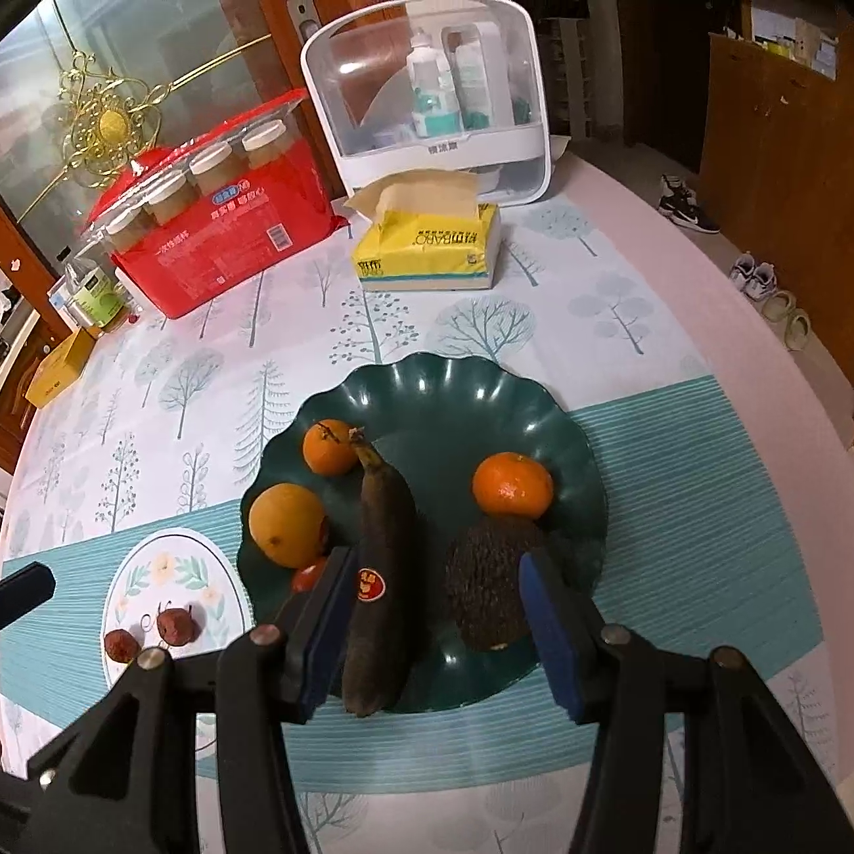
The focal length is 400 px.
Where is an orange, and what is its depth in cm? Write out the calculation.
Position in the image: (511, 485)
Endpoints: (472, 480), (553, 489)
Span in the image = √((553 - 472)² + (489 - 480)²) = 81 px
Actual span ≈ 4.6 cm
Depth = focal length · actual span / span in the image = 400 · 4.6 / 81 = 22.7 cm
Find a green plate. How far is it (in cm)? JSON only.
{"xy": [431, 413], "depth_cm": 29.0}
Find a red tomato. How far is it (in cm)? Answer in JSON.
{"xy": [303, 573], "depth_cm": 22.7}
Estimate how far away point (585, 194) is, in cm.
42.9
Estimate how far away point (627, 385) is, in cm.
28.1
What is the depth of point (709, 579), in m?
0.20
